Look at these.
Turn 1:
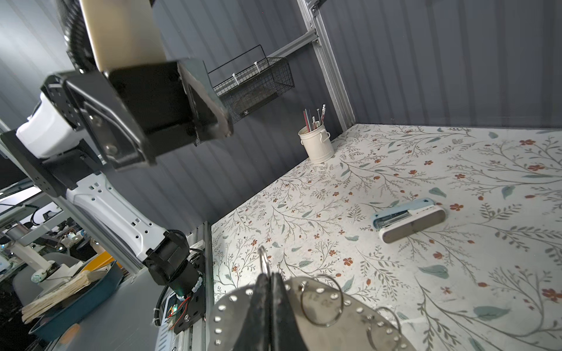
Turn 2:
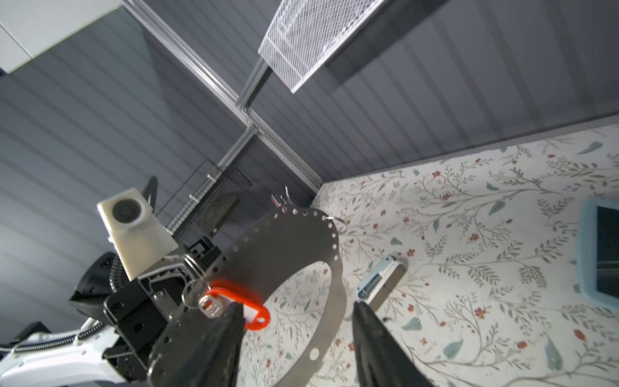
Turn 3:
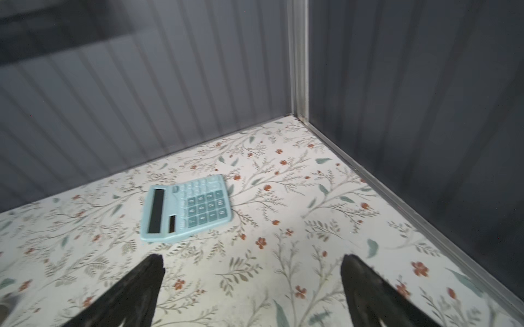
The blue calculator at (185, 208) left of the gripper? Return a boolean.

True

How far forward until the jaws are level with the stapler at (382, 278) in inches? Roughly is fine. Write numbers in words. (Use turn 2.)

Nine inches.

